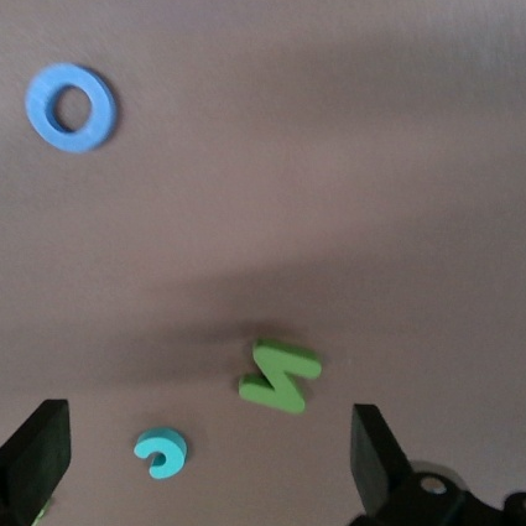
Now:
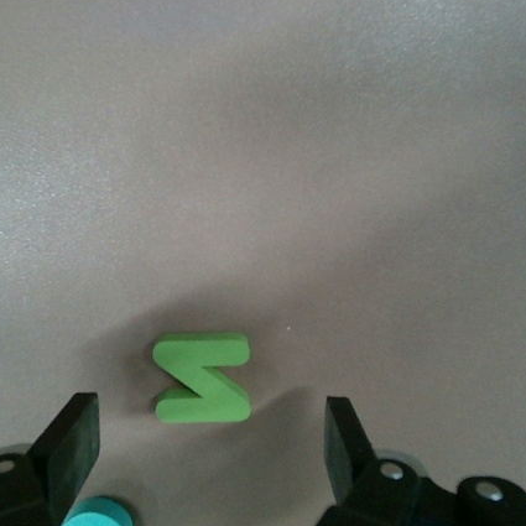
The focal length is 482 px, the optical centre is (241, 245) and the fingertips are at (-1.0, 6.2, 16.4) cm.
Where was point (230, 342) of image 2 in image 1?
[309, 361]
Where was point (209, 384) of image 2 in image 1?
[284, 384]
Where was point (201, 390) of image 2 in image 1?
[276, 385]
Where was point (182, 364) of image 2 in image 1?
[269, 364]
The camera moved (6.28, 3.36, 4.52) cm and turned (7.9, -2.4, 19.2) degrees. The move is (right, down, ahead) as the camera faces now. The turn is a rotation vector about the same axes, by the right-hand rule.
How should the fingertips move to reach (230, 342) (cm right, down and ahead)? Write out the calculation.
Same point in image 1: (309, 361)
Lens distortion: small
Corrected for the turn = (309, 361) rotated by (-7.9, 2.4, -19.2) degrees = (380, 400)
Shift in x = 380 - 230 = 150 px
Pixels from centre = 380 - 241 = 139 px
Depth = (focal length * move right - pixels from centre * move ahead) / shift = (482 * 6.28 - 139 * 4.52) / 150 = (3026.96 - 628.28) / 150 = 2398.68 / 150 = 16.0 cm
Right of the camera = (x - centre x) * depth / focal length = (230 - 241) * 16.0 / 482 = -0.4 cm
Down from the camera = (y - centre y) * depth / focal length = (342 - 245) * 16.0 / 482 = 3.2 cm
Offset = (right, down, depth) - fingertips = (-0.4, 3.2, 16.0) - (-1.0, 6.2, 16.4) = (0.6, -3.0, -0.4) cm
Would closing now pinch that exact spot? no
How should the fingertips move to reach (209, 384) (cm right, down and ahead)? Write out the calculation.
Same point in image 1: (284, 384)
Lens distortion: small
Corrected for the turn = (284, 384) rotated by (-7.9, 2.4, -19.2) degrees = (364, 432)
Shift in x = 364 - 209 = 155 px
Pixels from centre = 364 - 241 = 123 px
Depth = (focal length * move right - pixels from centre * move ahead) / shift = (482 * 6.28 - 123 * 4.52) / 155 = (3026.96 - 555.96) / 155 = 2471 / 155 = 15.9 cm
Right of the camera = (x - centre x) * depth / focal length = (209 - 241) * 15.9 / 482 = -1.1 cm
Down from the camera = (y - centre y) * depth / focal length = (384 - 245) * 15.9 / 482 = 4.6 cm
Offset = (right, down, depth) - fingertips = (-1.1, 4.6, 15.9) - (-1.0, 6.2, 16.4) = (-0.1, -1.6, -0.5) cm
Would closing now pinch that exact spot? maybe
